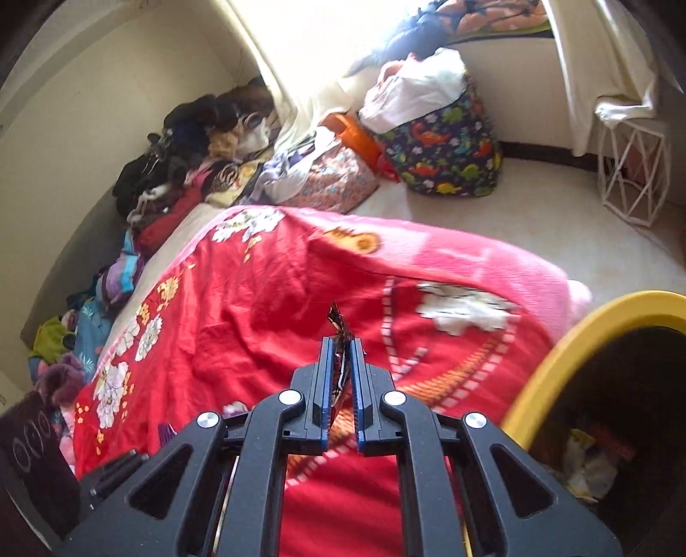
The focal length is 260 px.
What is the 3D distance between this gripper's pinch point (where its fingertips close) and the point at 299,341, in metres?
0.139

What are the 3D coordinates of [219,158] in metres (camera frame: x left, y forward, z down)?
(0.772, 1.412, -0.775)

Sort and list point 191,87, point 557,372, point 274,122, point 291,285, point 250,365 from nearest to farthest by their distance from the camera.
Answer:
point 557,372 → point 250,365 → point 291,285 → point 274,122 → point 191,87

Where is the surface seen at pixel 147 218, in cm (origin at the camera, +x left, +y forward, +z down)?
(115.9, 122.8, -37.4)

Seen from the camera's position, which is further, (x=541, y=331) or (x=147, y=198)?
(x=147, y=198)

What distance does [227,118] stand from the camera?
1.270 meters

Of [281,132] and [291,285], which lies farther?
[281,132]

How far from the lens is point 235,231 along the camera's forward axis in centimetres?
54.3

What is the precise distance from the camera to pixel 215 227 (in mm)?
618

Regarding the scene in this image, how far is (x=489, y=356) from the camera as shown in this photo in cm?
16.2

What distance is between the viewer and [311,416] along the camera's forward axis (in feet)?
0.242

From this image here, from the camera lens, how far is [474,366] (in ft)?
0.527

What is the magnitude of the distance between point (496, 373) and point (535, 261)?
0.136 metres

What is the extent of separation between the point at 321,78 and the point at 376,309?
1.625m

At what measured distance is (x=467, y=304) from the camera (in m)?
0.188

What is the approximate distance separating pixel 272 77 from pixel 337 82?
1.616 ft

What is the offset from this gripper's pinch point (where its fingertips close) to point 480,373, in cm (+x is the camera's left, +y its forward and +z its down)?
(-9.5, 2.7, 2.8)

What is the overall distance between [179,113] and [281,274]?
1748mm

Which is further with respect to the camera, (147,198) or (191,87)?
(191,87)

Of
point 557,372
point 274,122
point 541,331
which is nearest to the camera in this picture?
point 557,372

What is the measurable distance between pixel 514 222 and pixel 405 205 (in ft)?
1.761

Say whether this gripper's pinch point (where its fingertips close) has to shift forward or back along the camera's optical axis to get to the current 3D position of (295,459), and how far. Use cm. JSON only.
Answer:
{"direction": "forward", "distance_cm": 3.4}

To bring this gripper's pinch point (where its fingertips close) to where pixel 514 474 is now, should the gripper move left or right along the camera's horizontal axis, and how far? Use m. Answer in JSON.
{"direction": "right", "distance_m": 0.045}

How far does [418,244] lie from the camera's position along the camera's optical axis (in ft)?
0.887

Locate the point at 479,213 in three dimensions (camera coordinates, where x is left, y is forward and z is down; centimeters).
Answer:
(-56.3, 94.4, -27.4)

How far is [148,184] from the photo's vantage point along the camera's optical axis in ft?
4.160

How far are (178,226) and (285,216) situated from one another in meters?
1.203
